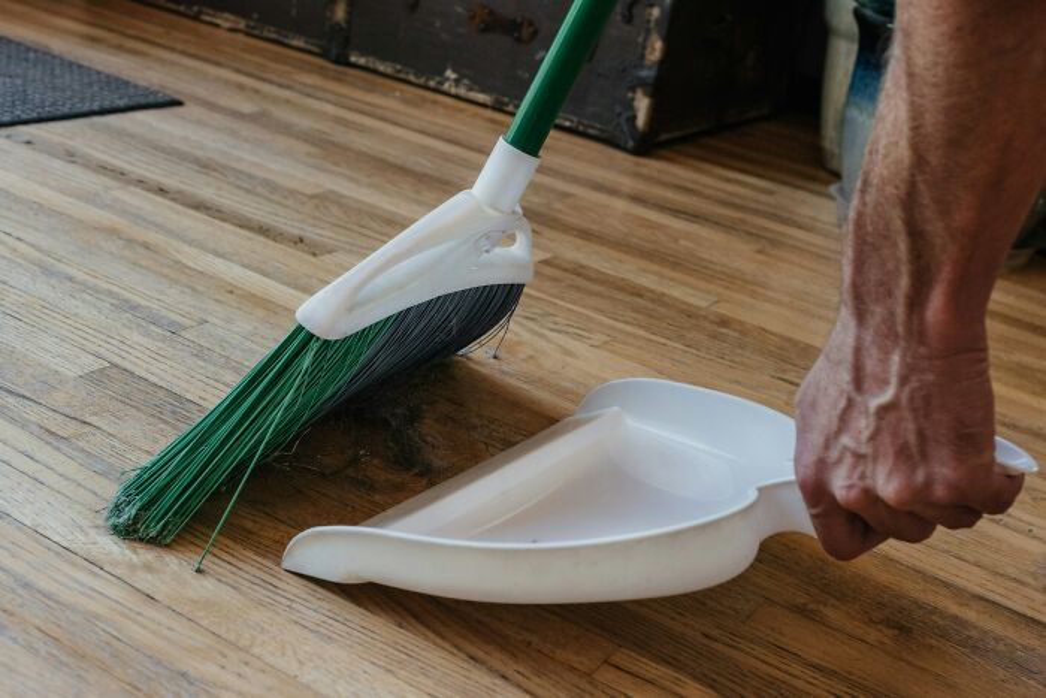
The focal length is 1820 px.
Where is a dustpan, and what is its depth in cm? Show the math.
Location: (593, 504)
Edge pixels: (289, 570), (1012, 444)
Size in pixels = √((1012 − 289)² + (570 − 444)²) = 734 px
Actual size ≈ 33.0 cm
Depth = focal length × actual size ÷ size in pixels = 1820 × 33.0 ÷ 734 = 81.8 cm
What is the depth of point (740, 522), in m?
0.764
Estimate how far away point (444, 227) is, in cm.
84.0
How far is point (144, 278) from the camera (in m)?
1.042
